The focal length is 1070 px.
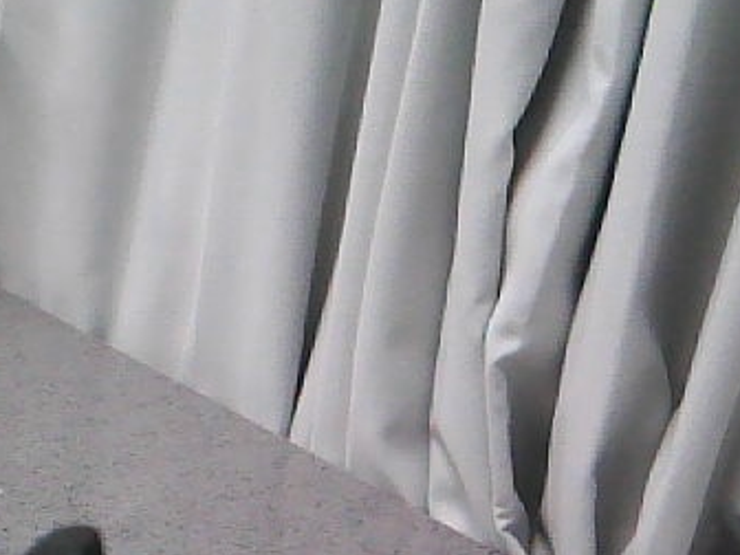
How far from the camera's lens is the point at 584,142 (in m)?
0.578

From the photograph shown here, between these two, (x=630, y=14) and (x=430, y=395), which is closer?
(x=630, y=14)

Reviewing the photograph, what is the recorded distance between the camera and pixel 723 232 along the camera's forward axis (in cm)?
57.4

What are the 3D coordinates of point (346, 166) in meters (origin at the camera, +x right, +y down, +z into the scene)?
(-0.016, -0.076, 0.741)

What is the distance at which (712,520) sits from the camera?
0.614m

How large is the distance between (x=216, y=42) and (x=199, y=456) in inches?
11.33

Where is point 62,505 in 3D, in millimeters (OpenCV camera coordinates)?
(-177, 132, 630)

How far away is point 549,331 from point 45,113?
456 mm

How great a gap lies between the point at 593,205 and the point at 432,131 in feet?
0.368

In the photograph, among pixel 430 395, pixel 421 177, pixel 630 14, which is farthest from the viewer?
pixel 430 395

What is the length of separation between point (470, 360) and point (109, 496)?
0.231m

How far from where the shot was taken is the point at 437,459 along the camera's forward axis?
2.292 ft

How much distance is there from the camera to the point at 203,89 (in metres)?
0.784

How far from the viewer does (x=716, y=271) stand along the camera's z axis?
57.9 centimetres

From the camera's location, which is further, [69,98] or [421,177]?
[69,98]

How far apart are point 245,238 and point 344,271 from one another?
0.090 metres

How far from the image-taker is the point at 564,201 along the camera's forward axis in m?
0.587

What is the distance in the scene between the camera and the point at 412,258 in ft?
2.199

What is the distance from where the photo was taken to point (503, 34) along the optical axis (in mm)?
603

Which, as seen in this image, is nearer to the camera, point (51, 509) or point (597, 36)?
point (597, 36)

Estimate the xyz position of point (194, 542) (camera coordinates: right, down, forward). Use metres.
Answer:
(-0.100, 0.152, 0.618)

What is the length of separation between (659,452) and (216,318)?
33.9cm

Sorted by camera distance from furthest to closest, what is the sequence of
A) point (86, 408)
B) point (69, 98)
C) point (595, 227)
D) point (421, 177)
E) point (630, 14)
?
point (69, 98)
point (86, 408)
point (421, 177)
point (595, 227)
point (630, 14)
